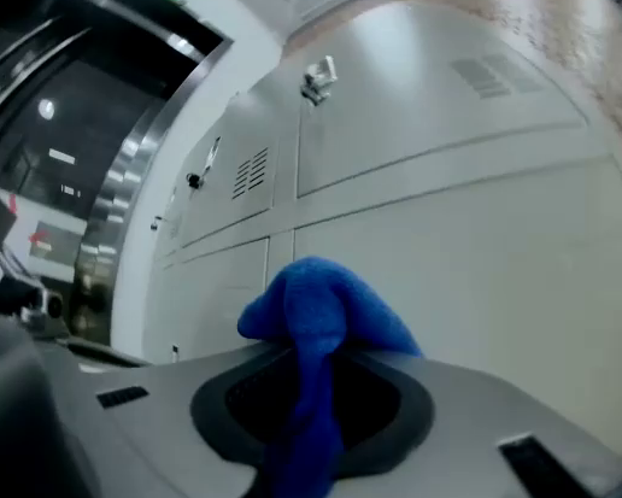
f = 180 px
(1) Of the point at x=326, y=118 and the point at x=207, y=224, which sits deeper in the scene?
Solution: point at x=207, y=224
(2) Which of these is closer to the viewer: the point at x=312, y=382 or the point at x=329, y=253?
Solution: point at x=312, y=382
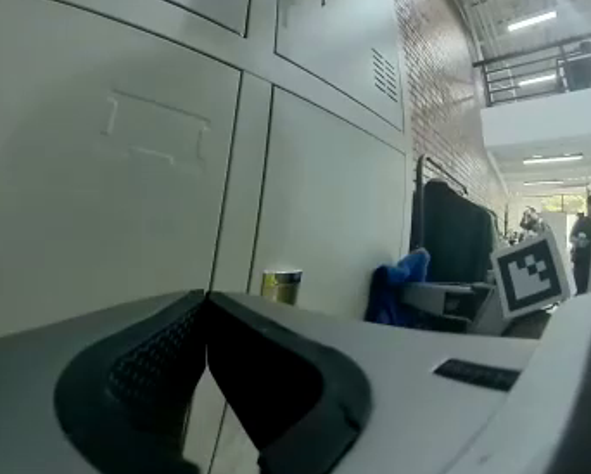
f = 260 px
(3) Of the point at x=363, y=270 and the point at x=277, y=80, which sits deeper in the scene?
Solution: point at x=363, y=270
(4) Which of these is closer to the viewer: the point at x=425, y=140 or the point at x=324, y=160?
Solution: point at x=324, y=160
